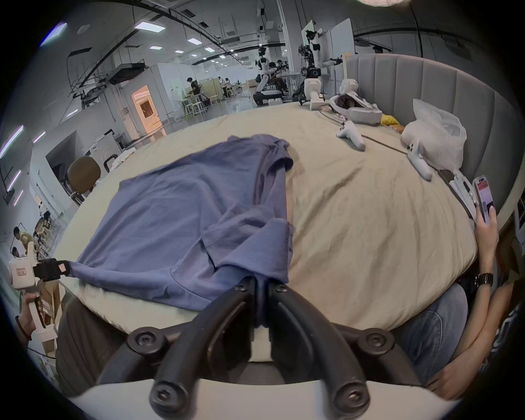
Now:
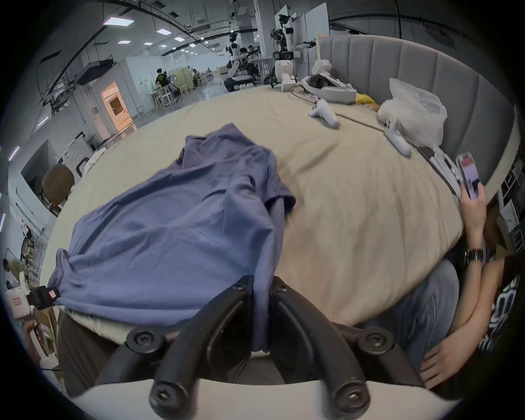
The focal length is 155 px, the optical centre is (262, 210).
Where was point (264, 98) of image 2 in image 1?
[293, 115]
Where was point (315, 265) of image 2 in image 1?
[333, 280]
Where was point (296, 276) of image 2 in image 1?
[315, 288]
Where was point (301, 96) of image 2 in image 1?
[329, 115]
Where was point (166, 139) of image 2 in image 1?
[197, 148]
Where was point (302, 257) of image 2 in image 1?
[322, 271]
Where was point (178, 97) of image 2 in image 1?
[208, 107]
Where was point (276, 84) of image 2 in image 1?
[305, 102]
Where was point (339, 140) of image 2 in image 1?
[364, 162]
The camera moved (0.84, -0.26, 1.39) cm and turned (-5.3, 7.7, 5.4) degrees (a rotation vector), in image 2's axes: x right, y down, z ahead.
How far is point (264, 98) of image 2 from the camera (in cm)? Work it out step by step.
In image 1: (293, 115)
Lens distortion: too large to triangulate
Depth by eye ≈ 56.8 cm
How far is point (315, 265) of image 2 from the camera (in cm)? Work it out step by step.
In image 1: (333, 280)
Lens distortion: too large to triangulate
Depth by eye ≈ 15.4 cm
